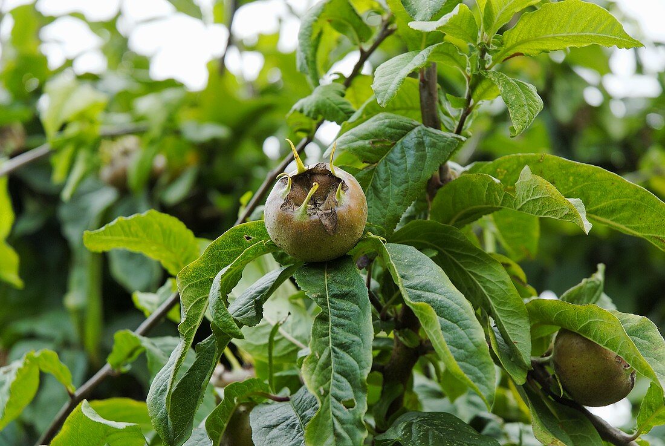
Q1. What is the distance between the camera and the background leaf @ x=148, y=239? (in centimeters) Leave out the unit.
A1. 50.4

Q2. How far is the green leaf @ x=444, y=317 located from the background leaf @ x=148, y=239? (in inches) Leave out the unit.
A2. 7.3

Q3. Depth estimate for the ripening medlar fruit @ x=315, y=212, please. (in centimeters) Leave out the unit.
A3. 39.6

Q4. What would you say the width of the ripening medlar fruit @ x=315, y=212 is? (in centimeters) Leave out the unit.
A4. 4.2

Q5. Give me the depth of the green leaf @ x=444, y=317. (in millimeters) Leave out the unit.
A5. 385

